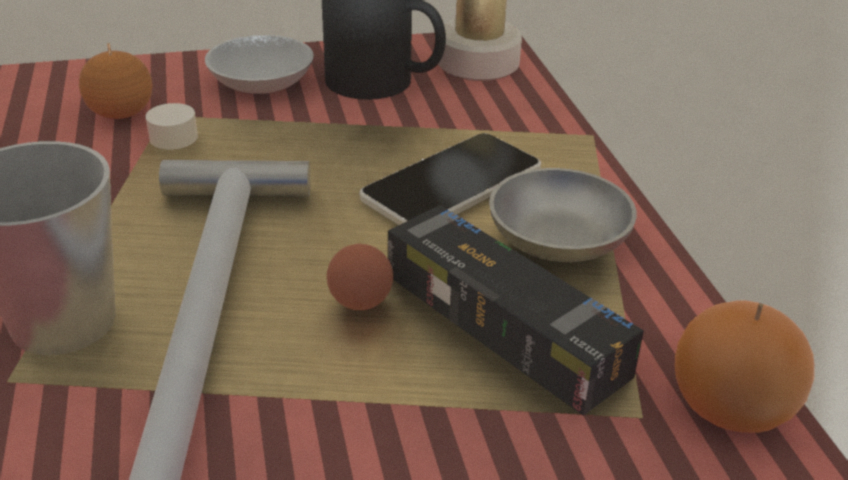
1. Does the camera see the cylinder seen at column 171, row 126 from a shorter distance than the spot at pixel column 703, row 329? True or false?
false
2. which is deeper the spot at pixel column 265, row 45 or the cup seen at column 55, row 249
Tell me briefly.
The spot at pixel column 265, row 45 is farther.
3. What depth would a depth sensor at the camera report for the hammer seen at column 204, row 295? Tell me briefly.
Close to 23.3 in.
4. Need the closer of the spot at pixel column 60, row 46 and the ball seen at column 359, row 276 to the camera. Tell me briefly.
The ball seen at column 359, row 276 is nearer.
5. Does the spot at pixel column 843, row 206 or the spot at pixel column 595, row 240 sit farther from the camera? Tell me briefly.
The spot at pixel column 843, row 206, I'd say.
6. how far away is the spot at pixel column 500, row 282 from the camera in this shot
Tell me briefly.
I'd estimate 23.1 in.
7. Can you tell how far the spot at pixel column 33, row 150 is from the camera? Tell me briefly.
It's about 22.9 in away.
